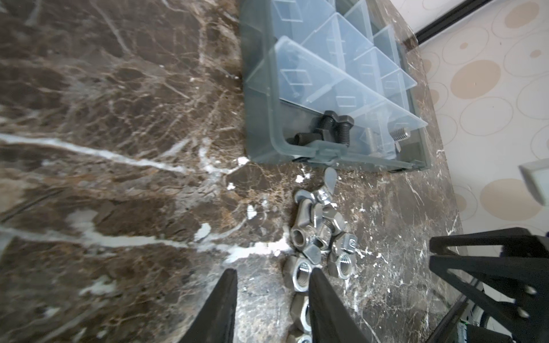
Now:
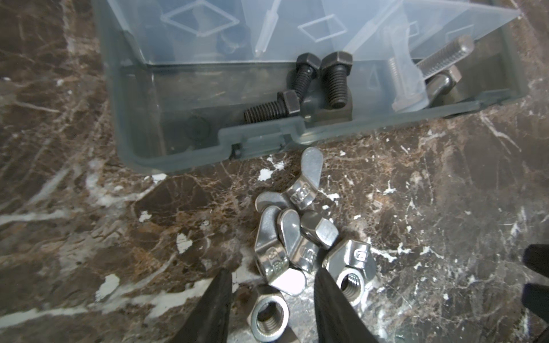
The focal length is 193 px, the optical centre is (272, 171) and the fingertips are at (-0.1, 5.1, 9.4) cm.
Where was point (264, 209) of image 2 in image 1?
[303, 200]
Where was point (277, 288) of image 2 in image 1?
[306, 256]
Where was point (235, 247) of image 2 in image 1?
[280, 224]
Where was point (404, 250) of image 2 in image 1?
[368, 252]
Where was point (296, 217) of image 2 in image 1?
[321, 210]
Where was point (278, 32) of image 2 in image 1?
[324, 95]
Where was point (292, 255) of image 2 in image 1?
[318, 234]
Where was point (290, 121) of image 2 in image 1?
[340, 145]
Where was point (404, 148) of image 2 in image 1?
[370, 185]
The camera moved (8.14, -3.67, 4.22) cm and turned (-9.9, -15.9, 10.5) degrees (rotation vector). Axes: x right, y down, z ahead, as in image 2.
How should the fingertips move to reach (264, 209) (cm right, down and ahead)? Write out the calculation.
Same point in image 1: (303, 200)
Lens distortion: small
Without the rotation = (303, 200) rotated by (9.9, 15.9, -10.5) degrees = (364, 156)
Shift in x = 364 - 264 = 100 px
Pixels from centre = 364 - 272 = 92 px
Depth = (focal length * move right - pixels from centre * move ahead) / shift = (193 * 8.14 - 92 * 4.22) / 100 = (1571.02 - 388.24) / 100 = 1182.78 / 100 = 11.8 cm
Right of the camera: about -0.4 cm
Down from the camera: about 2.2 cm
Offset = (right, down, depth) - fingertips = (-0.4, 2.2, 11.8) - (-0.1, 5.1, 9.4) = (-0.3, -2.9, 2.4) cm
Between the fingers? no
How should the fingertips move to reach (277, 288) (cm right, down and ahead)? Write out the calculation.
Same point in image 1: (306, 256)
Lens distortion: small
Without the rotation = (306, 256) rotated by (9.9, 15.9, -10.5) degrees = (375, 212)
Shift in x = 375 - 277 = 98 px
Pixels from centre = 375 - 272 = 103 px
Depth = (focal length * move right - pixels from centre * move ahead) / shift = (193 * 8.14 - 103 * 4.22) / 98 = (1571.02 - 434.66) / 98 = 1136.36 / 98 = 11.6 cm
Right of the camera: about 0.3 cm
Down from the camera: about 6.6 cm
Offset = (right, down, depth) - fingertips = (0.3, 6.6, 11.6) - (-0.1, 5.1, 9.4) = (0.4, 1.5, 2.2) cm
Between the fingers? no
